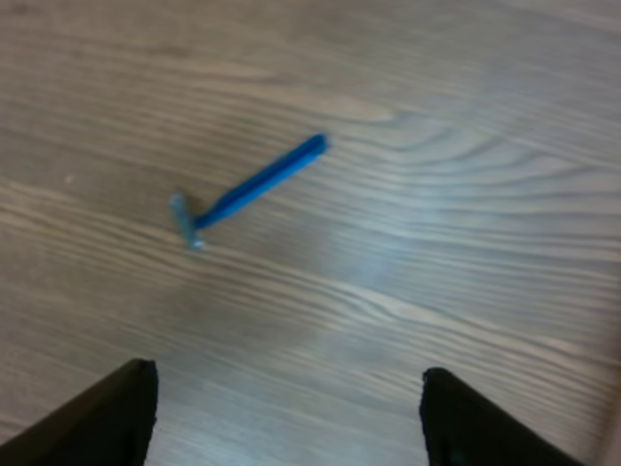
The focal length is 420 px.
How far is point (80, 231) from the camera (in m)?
0.295
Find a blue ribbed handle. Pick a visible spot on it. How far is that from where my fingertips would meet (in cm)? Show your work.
Where the fingertips would meet: at (283, 383), depth ≈ 9.5 cm
Blue ribbed handle: at (287, 166), depth ≈ 28.2 cm
Ahead = object depth - fingertip depth = 28.2 - 9.5 = 18.7 cm
Right of the fingertips ≈ 0.1 cm
Down from the fingertips ≈ -7.9 cm
Total distance = sqrt(ahead^2 + right^2 + down^2) = sqrt(18.7^2 + 0.1^2 + (-7.9)^2) = 20.3 cm
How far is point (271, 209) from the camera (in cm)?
29.0
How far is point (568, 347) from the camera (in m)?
0.287
